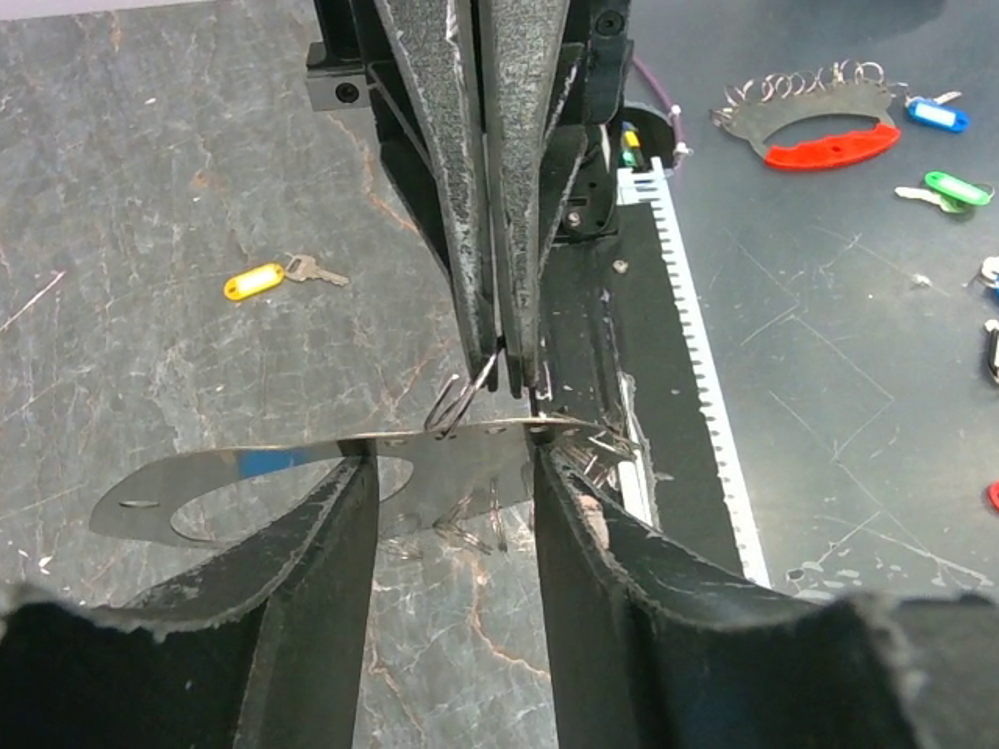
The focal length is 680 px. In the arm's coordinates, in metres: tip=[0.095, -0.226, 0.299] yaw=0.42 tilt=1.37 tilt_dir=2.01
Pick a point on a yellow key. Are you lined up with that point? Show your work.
Yellow key: pixel (259, 280)
Spot straight below the gripper: (503, 632)
Offset right in the image ≈ -0.181 m
Offset up in the image ≈ 0.264 m
Image right, in the arm's axes = (cos(yaw), sin(yaw)) = (cos(0.42), sin(0.42)) = (0.913, 0.408)
Image up, in the arm's axes = (-sin(yaw), cos(yaw)) = (-0.408, 0.913)
Move = offset right × image right + offset up × image up = -0.181 × (0.913, 0.408) + 0.264 × (-0.408, 0.913) = (-0.273, 0.167) m
Target = tip + move = (0.095, -0.226) + (-0.273, 0.167) = (-0.178, -0.059) m
Distance to move = √((-0.273)² + 0.167²) = 0.320 m
Lined up (within 0.02 m)? 0.320 ≥ 0.02, so no
